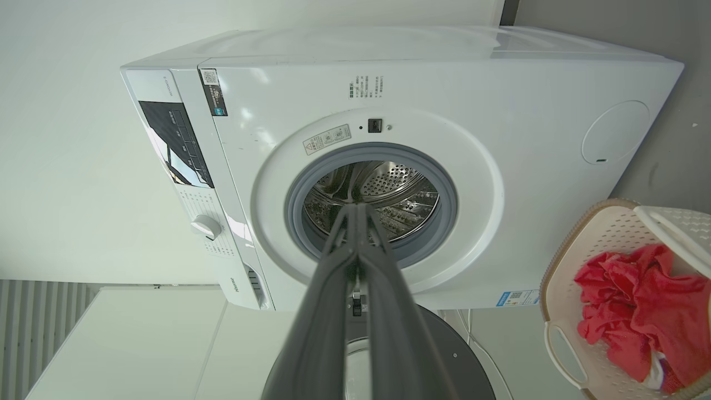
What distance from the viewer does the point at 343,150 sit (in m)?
0.464

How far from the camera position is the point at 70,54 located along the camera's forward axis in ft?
2.743

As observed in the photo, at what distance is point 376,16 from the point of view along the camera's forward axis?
819 mm

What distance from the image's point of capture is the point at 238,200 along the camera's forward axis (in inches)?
19.96

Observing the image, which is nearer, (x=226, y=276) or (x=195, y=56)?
(x=195, y=56)

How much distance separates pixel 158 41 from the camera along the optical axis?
0.834 m

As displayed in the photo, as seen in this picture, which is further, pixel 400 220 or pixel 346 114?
pixel 400 220

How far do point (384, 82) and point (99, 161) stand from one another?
122.7 centimetres

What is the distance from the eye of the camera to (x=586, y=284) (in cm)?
48.0

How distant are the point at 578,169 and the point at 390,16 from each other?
0.663m

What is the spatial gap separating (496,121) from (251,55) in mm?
378

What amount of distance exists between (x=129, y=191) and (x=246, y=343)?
844 millimetres

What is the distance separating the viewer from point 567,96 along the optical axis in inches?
15.49

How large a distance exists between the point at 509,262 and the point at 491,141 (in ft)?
1.061

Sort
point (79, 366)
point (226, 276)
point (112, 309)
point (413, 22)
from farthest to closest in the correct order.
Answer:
point (112, 309) > point (79, 366) > point (413, 22) > point (226, 276)

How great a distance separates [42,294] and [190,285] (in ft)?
2.672

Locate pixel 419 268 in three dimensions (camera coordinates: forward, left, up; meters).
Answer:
(0.647, -0.161, -0.175)

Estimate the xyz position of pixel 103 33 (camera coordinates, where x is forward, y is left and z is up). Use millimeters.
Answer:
(811, 754, 488)

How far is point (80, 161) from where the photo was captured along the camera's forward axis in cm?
104.4

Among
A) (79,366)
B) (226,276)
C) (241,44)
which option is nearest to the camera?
(241,44)

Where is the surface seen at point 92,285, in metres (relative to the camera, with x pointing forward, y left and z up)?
(1.537, 1.492, -0.532)

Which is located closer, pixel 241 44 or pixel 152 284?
pixel 241 44

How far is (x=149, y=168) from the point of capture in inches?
42.06
